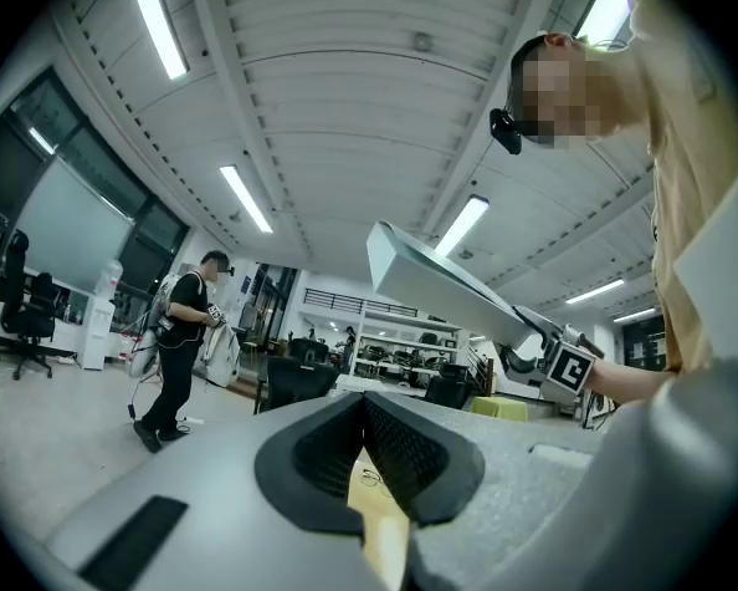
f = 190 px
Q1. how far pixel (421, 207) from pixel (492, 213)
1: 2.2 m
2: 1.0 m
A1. 2: 1.0 m

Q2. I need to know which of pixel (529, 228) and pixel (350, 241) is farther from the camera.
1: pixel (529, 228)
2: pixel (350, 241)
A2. 2: pixel (350, 241)

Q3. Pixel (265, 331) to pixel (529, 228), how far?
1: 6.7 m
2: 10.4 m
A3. 1: 6.7 m

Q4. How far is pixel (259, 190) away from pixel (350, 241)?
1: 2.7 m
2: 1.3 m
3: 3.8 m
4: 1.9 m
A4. 4: 1.9 m

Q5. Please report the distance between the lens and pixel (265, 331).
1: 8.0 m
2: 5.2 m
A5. 2: 5.2 m

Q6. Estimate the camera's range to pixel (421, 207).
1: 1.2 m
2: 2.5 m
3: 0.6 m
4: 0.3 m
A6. 2: 2.5 m

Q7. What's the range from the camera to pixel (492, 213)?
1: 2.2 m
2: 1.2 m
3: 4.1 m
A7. 1: 2.2 m

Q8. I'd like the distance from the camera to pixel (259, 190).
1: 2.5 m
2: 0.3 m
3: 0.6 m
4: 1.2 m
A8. 1: 2.5 m

